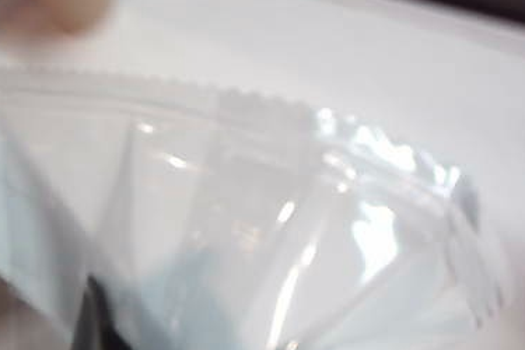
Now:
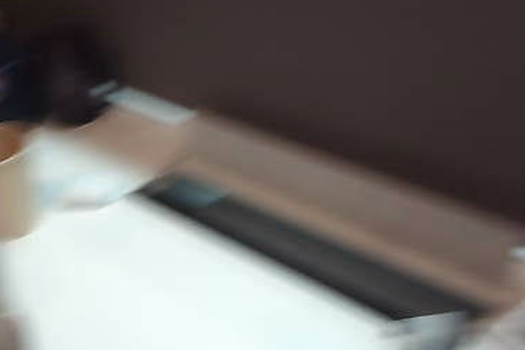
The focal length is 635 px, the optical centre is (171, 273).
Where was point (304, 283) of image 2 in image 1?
[473, 21]
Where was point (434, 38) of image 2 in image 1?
out of view
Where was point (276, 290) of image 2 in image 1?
[429, 38]
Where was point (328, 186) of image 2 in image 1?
out of view
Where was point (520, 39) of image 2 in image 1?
out of view
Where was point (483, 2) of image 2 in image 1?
out of view
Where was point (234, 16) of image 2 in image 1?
out of view
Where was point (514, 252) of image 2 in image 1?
out of view
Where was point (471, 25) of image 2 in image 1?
out of view
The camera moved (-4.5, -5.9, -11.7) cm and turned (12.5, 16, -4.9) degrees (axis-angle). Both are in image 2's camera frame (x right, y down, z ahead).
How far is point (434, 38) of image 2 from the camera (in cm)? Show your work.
Match in image 1: out of view, so can't triangulate
Depth by eye: about 50.6 cm
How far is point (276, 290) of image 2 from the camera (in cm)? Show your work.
Match in image 1: (429, 38)
Lens distortion: small
Without the rotation = (429, 38) rotated by (-12.5, -16, 4.9) degrees = (242, 210)
Shift in y = 210 - 290 = -80 px
Pixels from centre = 210 - 273 = -63 px
Depth = (focal length * move down - pixels from centre * move ahead) / shift = (635 * (-5.9) - (-63) * (-11.7)) / (-80) = (-3746.5 - 737.1) / (-80) = -4483.6 / (-80) = 56.0 cm
